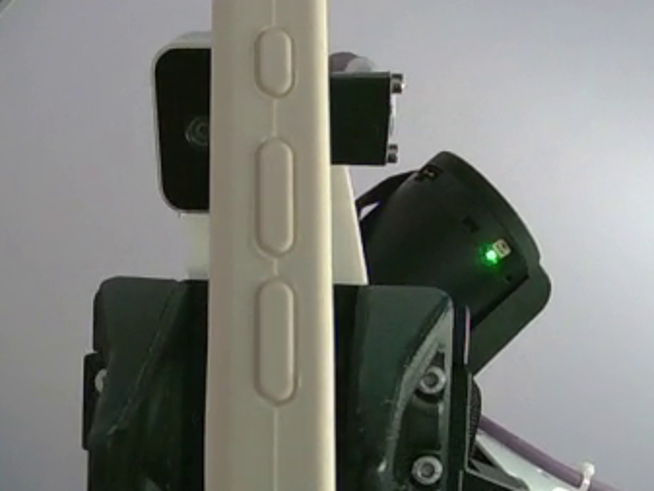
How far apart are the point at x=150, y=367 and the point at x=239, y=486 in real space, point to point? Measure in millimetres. 82 millimetres
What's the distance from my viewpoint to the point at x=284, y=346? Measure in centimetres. 7.0 centimetres
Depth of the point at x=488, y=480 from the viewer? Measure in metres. 0.314 metres
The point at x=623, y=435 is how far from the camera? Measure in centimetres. 75.6 centimetres
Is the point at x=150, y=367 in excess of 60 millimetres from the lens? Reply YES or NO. YES
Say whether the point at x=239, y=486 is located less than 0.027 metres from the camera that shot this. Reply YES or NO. NO
